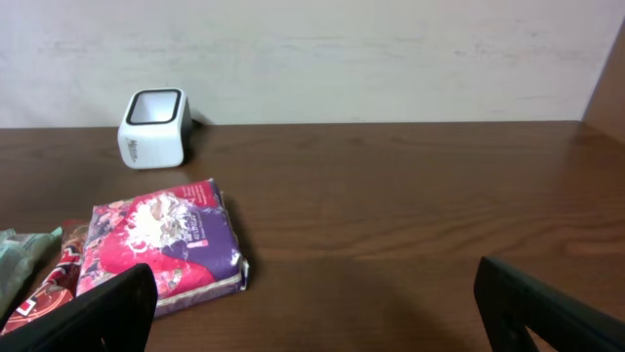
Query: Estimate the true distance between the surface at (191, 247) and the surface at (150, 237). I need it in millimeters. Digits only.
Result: 36
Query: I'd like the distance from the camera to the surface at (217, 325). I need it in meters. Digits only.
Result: 0.258
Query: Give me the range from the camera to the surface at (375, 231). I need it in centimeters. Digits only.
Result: 35.2
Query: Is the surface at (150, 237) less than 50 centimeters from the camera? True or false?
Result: true
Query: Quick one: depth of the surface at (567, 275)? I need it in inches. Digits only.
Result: 11.6
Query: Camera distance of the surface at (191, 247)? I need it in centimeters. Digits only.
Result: 25.6
